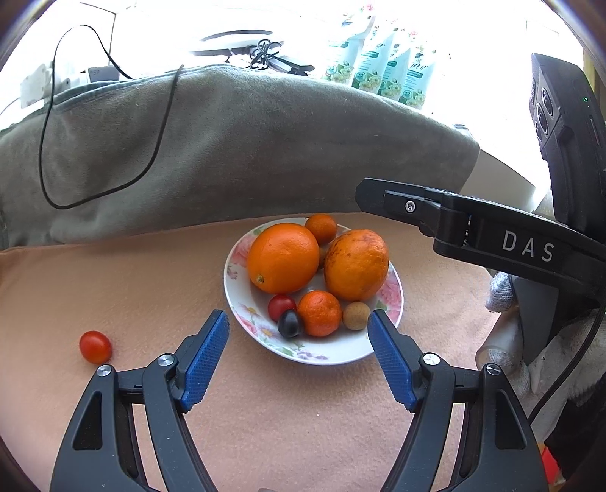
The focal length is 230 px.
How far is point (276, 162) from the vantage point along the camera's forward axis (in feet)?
0.769

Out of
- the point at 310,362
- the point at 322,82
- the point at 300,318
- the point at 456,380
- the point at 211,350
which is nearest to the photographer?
the point at 456,380

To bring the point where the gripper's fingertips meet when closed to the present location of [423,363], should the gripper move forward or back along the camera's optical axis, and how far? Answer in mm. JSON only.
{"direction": "back", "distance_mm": 62}

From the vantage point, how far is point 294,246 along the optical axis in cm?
19.7

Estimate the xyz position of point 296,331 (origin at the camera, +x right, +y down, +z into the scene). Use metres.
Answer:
(-0.001, 0.062, 0.174)

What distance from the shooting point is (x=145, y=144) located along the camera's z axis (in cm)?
17.4

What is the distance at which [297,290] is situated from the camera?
210mm

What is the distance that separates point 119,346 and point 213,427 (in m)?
0.112

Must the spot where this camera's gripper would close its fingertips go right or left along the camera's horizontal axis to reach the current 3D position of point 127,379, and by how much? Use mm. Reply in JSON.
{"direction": "left", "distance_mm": 64}

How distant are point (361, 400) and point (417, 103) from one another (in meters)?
0.556

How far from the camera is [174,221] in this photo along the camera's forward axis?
0.238 metres

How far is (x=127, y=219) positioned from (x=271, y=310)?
18.7 cm

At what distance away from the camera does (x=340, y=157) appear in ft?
0.855

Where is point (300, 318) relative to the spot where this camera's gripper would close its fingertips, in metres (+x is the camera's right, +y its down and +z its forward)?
(0.001, 0.019, 0.051)

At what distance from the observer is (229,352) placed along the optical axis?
17.9cm

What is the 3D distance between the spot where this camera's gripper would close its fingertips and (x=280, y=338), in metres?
0.060

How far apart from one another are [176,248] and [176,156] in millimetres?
106

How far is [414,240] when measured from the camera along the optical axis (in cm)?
33.7

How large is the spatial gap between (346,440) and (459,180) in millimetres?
444

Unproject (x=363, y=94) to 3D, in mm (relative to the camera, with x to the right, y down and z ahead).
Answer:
(76, -183, 218)

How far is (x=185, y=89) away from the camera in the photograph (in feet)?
0.521

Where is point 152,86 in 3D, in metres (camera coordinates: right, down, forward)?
(-0.137, -0.156, 0.145)

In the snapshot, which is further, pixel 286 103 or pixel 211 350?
pixel 286 103

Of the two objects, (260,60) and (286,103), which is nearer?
(286,103)

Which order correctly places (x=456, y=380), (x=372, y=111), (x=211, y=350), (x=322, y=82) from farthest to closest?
1. (x=372, y=111)
2. (x=322, y=82)
3. (x=211, y=350)
4. (x=456, y=380)

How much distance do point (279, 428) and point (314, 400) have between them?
0.037 meters

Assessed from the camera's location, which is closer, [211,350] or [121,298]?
[211,350]
